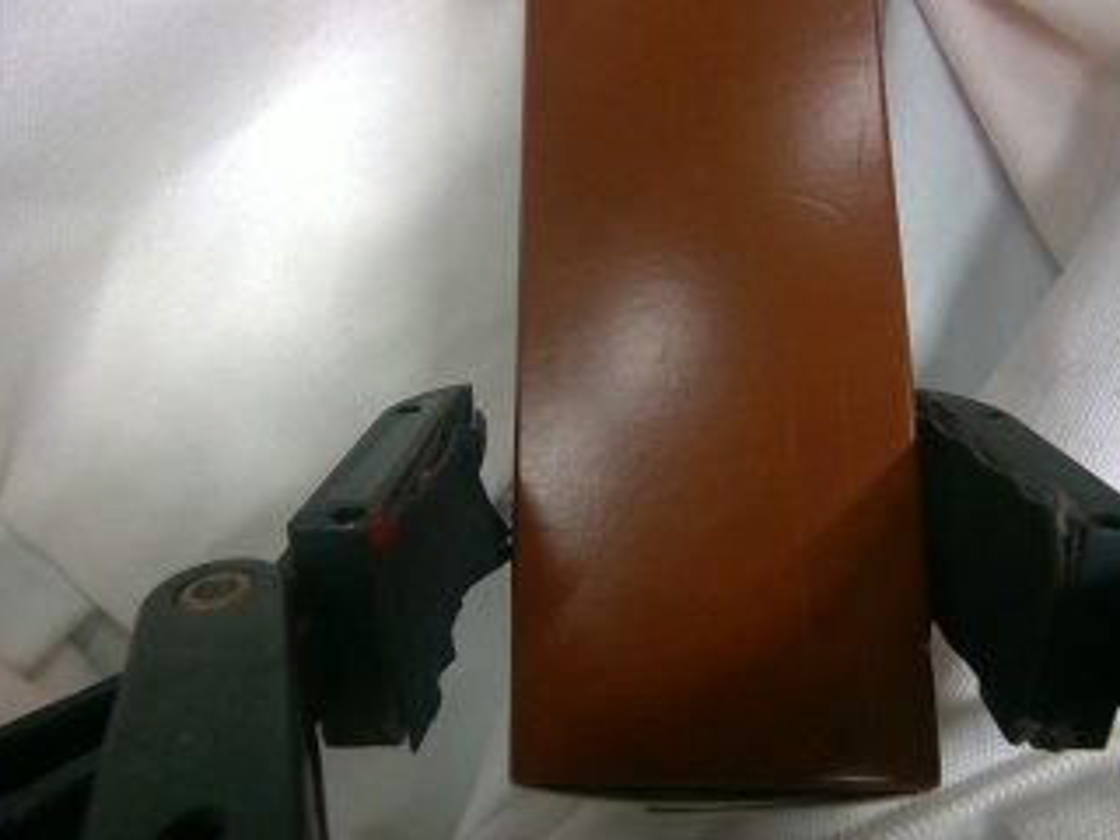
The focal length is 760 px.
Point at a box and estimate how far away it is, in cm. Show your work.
Position in the image: (719, 435)
Opposite edges: (519, 397), (911, 397)
Apparent size = 911 − 519 = 392 px
Physical size ≈ 4.5 cm
Distance from the camera = focal length × physical size ÷ apparent size = 760 × 4.5 ÷ 392 = 8.7 cm
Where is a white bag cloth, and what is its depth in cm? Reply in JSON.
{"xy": [141, 264], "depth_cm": 15.3}
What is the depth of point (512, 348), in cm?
16.1
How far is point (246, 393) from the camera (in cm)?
15.8
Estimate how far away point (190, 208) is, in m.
0.154
